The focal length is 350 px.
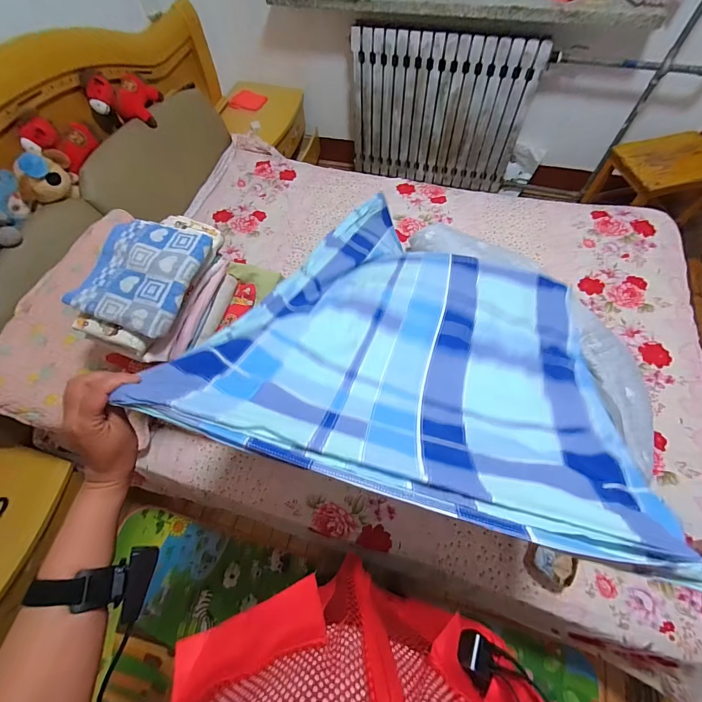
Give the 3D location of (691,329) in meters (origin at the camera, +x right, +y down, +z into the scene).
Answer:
(1.115, -0.069, 1.138)

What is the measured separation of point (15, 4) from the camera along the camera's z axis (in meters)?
1.065

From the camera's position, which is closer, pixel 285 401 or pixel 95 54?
pixel 285 401

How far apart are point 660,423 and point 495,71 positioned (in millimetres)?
1546

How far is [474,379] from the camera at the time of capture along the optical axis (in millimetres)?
633

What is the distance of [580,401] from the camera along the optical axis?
61.5 centimetres

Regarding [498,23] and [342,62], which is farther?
[342,62]

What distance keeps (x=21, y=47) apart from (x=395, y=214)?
1.294 metres

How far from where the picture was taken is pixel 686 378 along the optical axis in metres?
1.088

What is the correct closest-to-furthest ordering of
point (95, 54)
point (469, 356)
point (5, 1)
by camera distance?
point (469, 356), point (5, 1), point (95, 54)

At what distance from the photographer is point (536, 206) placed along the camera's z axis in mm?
1436

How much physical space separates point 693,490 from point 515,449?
82.9cm

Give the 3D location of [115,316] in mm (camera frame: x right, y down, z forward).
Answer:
(-489, -71, 719)

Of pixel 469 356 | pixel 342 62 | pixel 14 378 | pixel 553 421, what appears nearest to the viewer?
pixel 553 421

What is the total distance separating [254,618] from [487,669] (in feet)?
0.918

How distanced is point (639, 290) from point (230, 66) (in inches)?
84.36

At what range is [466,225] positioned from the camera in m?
1.417

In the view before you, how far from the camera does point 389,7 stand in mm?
1437

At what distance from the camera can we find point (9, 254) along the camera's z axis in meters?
1.050

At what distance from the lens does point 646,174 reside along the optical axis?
1436 millimetres

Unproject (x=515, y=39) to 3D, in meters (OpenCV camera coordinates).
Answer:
(0.665, -1.262, 1.407)

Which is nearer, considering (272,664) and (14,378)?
(272,664)

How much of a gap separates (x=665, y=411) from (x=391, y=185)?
1.285 m
